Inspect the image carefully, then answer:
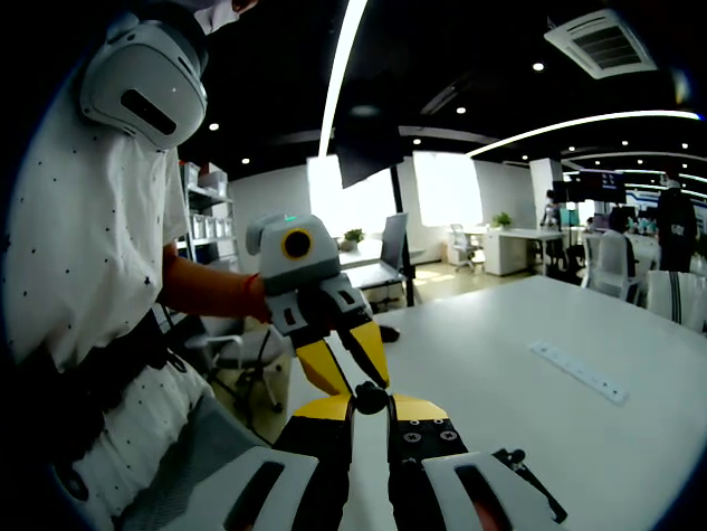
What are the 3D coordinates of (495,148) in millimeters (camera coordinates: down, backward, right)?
(-3060, -4686, 3517)

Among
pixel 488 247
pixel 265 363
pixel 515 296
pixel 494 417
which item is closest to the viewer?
pixel 494 417

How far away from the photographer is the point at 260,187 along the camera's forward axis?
4187 mm

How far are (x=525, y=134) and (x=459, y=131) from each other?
1.480 meters

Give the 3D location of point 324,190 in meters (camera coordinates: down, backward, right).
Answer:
(-1.429, -4.340, -0.558)

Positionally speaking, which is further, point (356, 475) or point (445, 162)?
point (445, 162)

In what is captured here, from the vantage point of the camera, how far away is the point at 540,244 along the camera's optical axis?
3.202 meters

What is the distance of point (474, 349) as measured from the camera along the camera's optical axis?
19.86 inches

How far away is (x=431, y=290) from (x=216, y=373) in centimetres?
295.0

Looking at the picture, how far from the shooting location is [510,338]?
50.5 centimetres

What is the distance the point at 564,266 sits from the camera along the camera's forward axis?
282.3 centimetres

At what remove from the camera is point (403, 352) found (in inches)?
21.92

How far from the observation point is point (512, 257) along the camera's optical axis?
11.073 feet

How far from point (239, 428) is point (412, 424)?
31.5 cm

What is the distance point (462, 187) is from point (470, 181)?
0.931 feet

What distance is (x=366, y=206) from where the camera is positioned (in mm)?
4466

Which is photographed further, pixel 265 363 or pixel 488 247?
pixel 488 247

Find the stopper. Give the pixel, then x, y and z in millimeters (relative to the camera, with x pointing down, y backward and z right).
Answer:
[370, 396], at (63, -101, 8)
